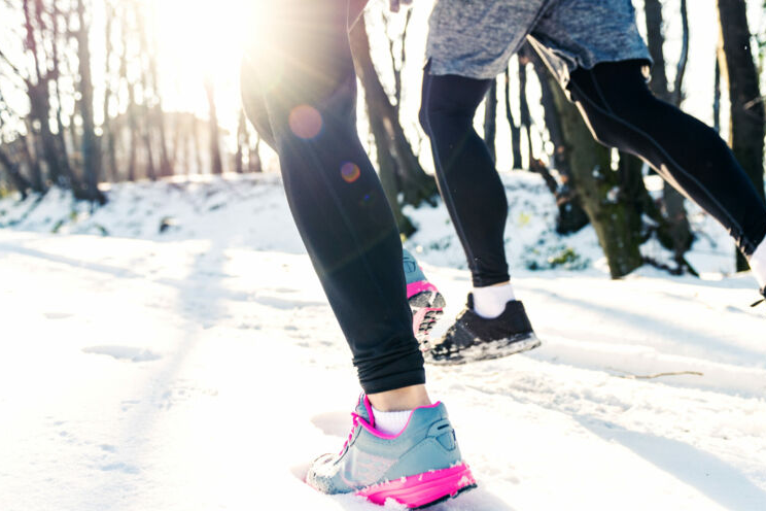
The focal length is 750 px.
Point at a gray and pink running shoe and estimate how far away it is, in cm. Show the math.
Position in the image: (395, 462)
Opposite edges: (309, 468), (459, 456)
Apparent size = sqrt((459 - 309)^2 + (468 - 456)^2) = 150 px
Real size: about 22.3 cm
Distance from the camera = focal length * real size / apparent size = 750 * 22.3 / 150 = 111.5 cm
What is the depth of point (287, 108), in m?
1.13
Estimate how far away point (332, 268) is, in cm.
111.8
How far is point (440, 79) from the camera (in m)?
1.62
